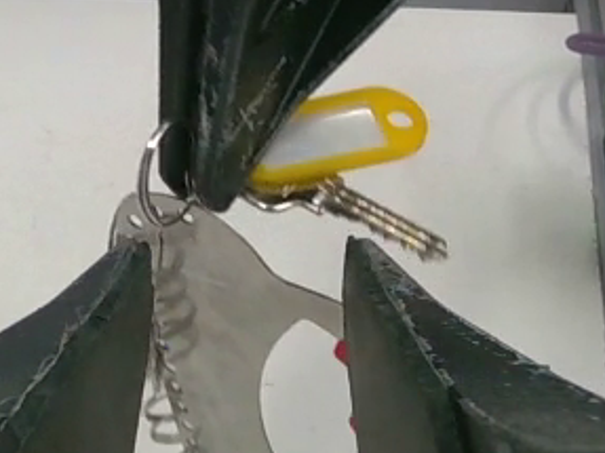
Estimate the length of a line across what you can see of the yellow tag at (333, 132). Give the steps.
True size ≈ 1.8 cm
Edges: (323, 97), (345, 172)
Apparent size = √((345 − 323)² + (172 − 97)²) = 78 px
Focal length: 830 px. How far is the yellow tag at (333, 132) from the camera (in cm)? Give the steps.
Depth = focal length × true size ÷ apparent size = 830 × 1.8 ÷ 78 = 19.2 cm
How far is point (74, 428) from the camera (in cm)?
8.6
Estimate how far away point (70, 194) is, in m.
0.553
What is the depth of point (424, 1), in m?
0.751
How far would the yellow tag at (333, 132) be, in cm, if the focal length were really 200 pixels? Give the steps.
Depth = focal length × true size ÷ apparent size = 200 × 1.8 ÷ 78 = 4.6 cm
